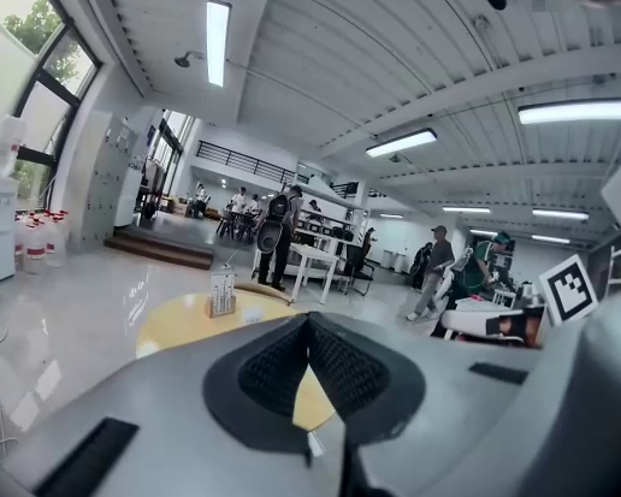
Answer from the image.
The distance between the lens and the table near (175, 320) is 1.5 ft.
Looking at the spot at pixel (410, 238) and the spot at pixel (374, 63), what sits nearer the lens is the spot at pixel (374, 63).
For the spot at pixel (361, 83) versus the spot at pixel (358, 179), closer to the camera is the spot at pixel (361, 83).
